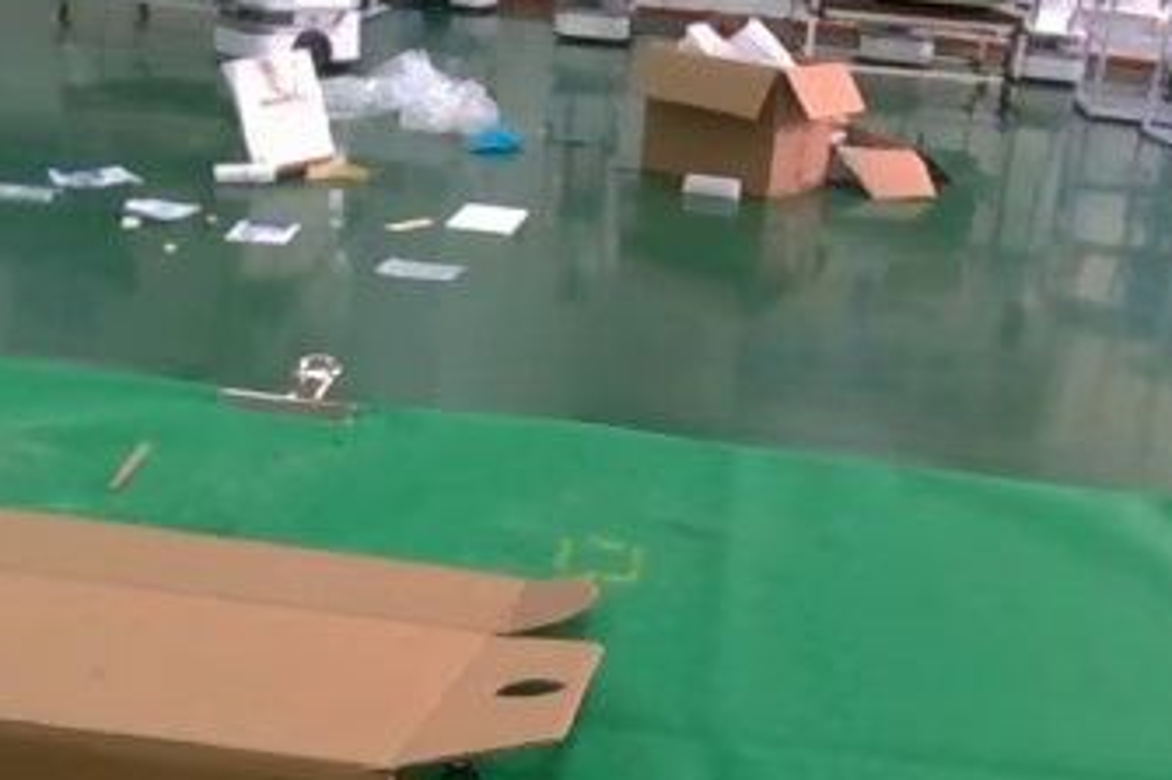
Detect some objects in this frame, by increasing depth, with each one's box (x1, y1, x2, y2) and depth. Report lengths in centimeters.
1. large cardboard carton: [633, 45, 864, 196], 408.7 cm
2. clear plastic bag: [322, 49, 500, 136], 483.0 cm

